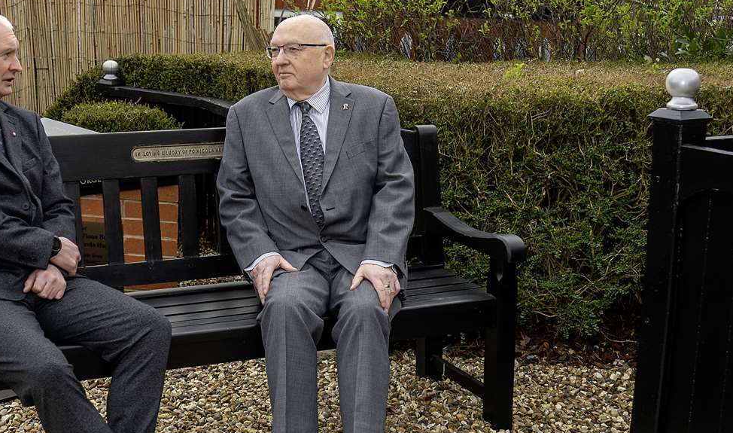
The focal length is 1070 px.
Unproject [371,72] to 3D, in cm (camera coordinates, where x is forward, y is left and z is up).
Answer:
(586, -3, 77)

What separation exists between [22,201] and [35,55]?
25.8 feet

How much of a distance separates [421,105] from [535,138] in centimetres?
55

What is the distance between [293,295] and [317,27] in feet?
3.34

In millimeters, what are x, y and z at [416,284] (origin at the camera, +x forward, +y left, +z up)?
(4241, -199, -268)

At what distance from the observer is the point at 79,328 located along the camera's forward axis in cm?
350

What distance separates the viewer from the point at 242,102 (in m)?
4.06

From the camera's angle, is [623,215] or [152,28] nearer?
[623,215]

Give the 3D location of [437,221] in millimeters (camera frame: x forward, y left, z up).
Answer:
(4376, -291, -22)

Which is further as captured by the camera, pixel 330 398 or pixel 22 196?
pixel 330 398

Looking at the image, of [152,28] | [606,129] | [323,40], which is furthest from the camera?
[152,28]

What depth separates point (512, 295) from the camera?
409 cm

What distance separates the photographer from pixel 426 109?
4916 millimetres

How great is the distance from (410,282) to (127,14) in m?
7.10

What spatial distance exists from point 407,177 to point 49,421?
1.51 metres

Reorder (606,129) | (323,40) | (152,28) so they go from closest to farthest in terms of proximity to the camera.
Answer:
1. (323,40)
2. (606,129)
3. (152,28)

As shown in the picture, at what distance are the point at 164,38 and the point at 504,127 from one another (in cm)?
644

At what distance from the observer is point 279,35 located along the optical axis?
13.0ft

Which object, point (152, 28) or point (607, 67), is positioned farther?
point (152, 28)

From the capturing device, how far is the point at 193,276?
422 centimetres

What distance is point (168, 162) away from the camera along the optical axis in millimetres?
4196

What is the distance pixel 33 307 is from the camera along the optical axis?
3547 millimetres

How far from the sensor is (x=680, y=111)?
3183 millimetres
